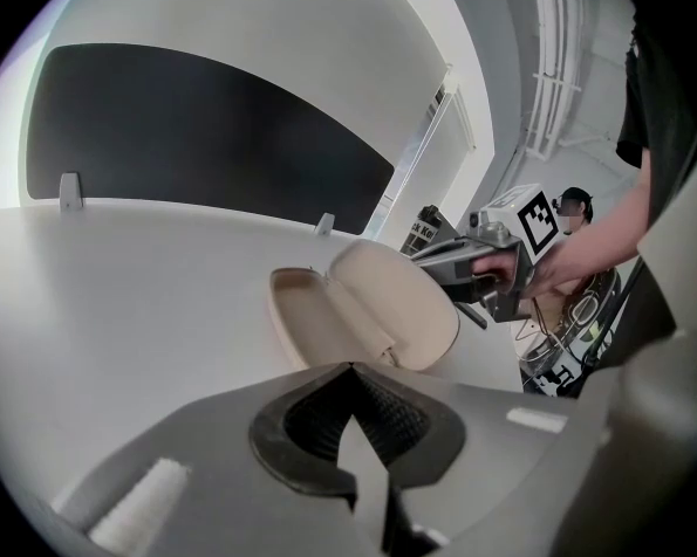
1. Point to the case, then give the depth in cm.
(361, 317), 19.4 cm
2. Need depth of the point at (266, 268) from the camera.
approx. 23.1 cm
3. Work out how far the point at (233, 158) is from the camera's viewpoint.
approx. 23.8 cm
